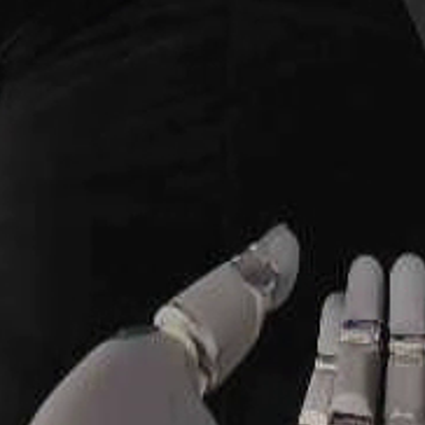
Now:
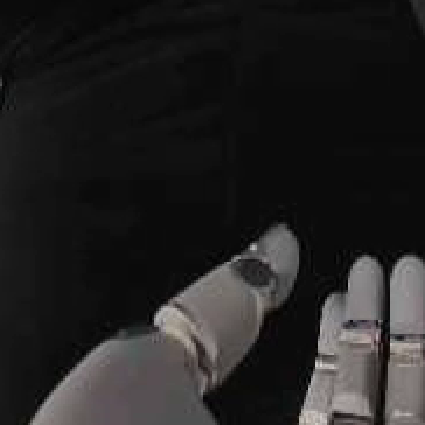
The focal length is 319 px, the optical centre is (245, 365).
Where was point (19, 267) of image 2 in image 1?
[18, 263]
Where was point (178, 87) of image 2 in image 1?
[171, 80]
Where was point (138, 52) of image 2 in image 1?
[131, 48]
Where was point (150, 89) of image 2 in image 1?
[143, 83]
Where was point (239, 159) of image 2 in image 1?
[232, 147]
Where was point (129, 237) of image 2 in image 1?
[126, 226]
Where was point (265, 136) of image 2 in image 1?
[257, 123]
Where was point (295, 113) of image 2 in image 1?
[286, 99]
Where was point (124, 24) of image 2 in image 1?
[116, 21]
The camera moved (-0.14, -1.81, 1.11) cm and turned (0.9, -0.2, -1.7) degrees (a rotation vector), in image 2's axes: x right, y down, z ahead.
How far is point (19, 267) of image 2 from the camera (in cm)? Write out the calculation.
In image 1: (18, 263)
Lens distortion: too large to triangulate
Depth by eye ≈ 69.5 cm
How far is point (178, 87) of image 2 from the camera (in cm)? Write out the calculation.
In image 1: (171, 80)
Lens distortion: too large to triangulate
Depth by eye ≈ 63.2 cm
